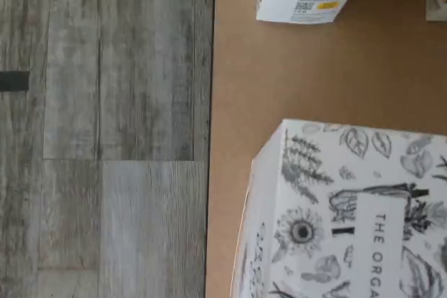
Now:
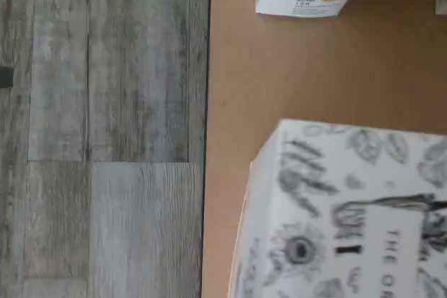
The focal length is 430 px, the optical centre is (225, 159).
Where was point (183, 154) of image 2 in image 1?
[189, 153]
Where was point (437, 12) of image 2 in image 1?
[427, 18]
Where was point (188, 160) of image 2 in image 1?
[193, 159]
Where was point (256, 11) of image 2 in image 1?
[257, 18]
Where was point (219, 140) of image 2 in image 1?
[222, 138]
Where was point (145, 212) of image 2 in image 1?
[153, 208]
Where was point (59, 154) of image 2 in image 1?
[72, 153]
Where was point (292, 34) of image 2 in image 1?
[291, 39]
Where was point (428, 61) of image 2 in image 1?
[419, 65]
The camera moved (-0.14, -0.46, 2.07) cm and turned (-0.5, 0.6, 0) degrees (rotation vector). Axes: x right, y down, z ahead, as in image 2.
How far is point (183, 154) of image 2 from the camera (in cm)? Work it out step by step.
Same point in image 1: (189, 153)
Lens distortion: small
Without the rotation = (189, 153) rotated by (0.5, -0.6, 0) degrees = (184, 149)
Disparity in y = 149 - 154 = -5 px, too small to triangulate
Estimated depth ≈ 37.2 cm
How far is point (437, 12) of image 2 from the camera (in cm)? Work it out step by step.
Same point in image 1: (427, 18)
Lens distortion: small
Without the rotation = (427, 18) rotated by (0.5, -0.6, 0) degrees = (422, 15)
Disparity in x = 422 - 437 = -15 px
Pixels from centre = 422 - 225 = 197 px
Depth = (focal length × move right - pixels from centre × move ahead) / disparity = (430 × (-0.14) - 197 × 2.07) / (-15) = (-60.2 - 407.79) / (-15) = -467.99 / (-15) = 31.2 cm
